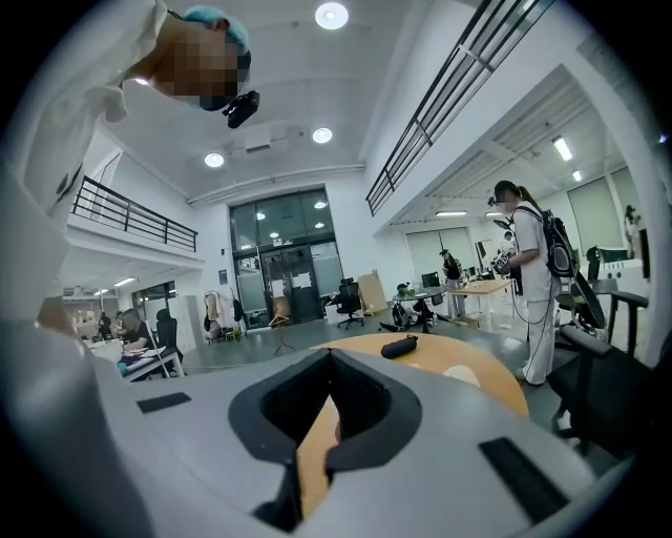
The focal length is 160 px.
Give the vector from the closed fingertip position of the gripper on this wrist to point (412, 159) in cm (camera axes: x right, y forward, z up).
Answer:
(151.5, 231.3, 217.6)

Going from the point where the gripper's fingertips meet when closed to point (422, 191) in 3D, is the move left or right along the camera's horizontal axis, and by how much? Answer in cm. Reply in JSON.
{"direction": "right", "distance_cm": 157.2}

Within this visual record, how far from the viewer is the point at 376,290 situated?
450.8 cm

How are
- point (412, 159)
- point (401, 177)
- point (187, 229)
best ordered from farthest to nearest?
1. point (187, 229)
2. point (401, 177)
3. point (412, 159)

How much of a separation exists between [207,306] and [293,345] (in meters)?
2.895

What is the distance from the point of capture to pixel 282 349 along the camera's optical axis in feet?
9.140

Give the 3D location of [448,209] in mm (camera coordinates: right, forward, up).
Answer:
(3177, 3564, 1696)

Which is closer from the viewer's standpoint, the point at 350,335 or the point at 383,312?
the point at 350,335

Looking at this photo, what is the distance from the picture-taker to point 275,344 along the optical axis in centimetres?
318.2

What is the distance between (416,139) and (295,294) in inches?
191.47

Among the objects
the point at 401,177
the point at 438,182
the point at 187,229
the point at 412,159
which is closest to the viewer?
the point at 438,182

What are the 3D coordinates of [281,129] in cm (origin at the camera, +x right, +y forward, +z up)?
(-128.5, 316.5, 366.9)

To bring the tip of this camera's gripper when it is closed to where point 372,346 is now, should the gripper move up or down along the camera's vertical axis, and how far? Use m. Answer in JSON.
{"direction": "down", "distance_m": 0.331}

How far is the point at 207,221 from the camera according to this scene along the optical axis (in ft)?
14.400

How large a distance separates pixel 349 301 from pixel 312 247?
2167 millimetres

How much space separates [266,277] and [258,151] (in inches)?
146.80

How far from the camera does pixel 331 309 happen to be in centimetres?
405.5

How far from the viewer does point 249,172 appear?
164.77 inches

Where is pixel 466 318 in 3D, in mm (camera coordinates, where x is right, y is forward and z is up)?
(2505, 2355, -871)

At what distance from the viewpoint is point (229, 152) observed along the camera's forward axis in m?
3.283

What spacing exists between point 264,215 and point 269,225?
0.407 metres

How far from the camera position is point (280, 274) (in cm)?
477.9

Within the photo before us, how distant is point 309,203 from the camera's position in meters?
5.045

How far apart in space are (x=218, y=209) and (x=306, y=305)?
4.353 metres

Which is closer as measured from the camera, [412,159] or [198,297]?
[412,159]

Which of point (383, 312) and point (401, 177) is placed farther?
point (383, 312)

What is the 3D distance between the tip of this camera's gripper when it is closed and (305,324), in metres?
4.712
